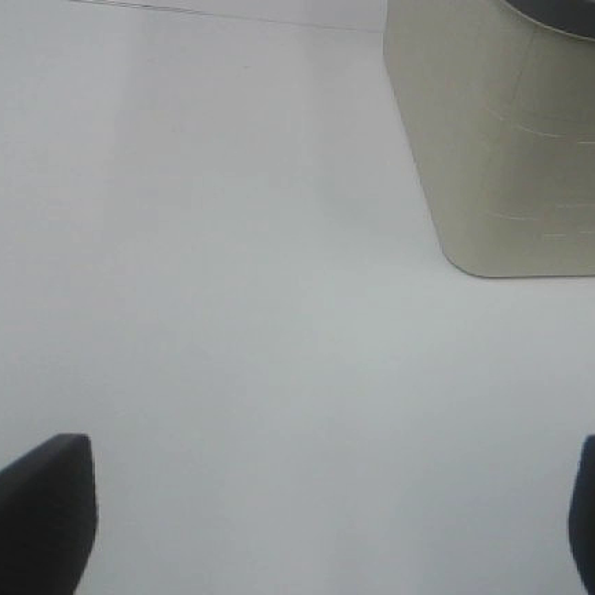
For the fingers to line up with the beige bin @ <569, 152>, the hand should shift 136 mm to the right.
The beige bin @ <569, 152> lies ahead of the gripper tips, along the gripper axis, by 286 mm.
